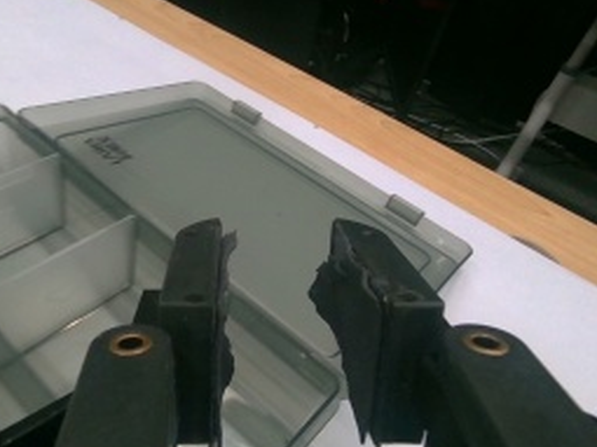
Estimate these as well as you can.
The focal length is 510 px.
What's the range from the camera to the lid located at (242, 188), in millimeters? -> 280
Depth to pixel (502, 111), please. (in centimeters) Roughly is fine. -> 189
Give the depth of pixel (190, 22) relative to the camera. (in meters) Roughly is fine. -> 0.48
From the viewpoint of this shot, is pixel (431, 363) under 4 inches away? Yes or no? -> Yes
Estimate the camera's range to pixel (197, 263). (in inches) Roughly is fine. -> 3
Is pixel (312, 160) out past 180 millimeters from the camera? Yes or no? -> Yes
